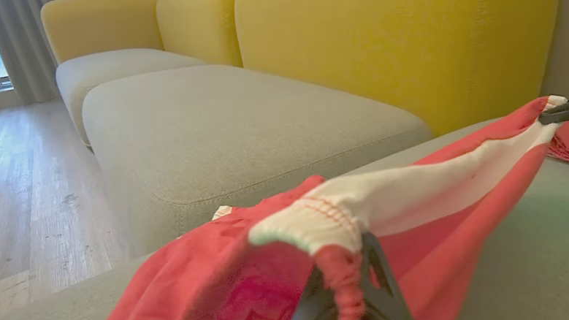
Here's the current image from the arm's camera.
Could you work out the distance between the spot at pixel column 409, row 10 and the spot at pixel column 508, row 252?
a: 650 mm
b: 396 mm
a
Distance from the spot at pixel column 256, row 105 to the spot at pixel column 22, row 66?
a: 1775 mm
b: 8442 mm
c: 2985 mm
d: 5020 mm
c
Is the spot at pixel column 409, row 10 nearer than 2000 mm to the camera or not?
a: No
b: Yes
b
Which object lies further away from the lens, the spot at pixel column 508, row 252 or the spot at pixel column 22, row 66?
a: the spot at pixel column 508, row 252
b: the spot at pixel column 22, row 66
b
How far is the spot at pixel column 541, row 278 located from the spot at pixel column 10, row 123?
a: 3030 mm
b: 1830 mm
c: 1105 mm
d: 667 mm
a
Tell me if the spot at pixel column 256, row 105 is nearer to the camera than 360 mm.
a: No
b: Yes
a
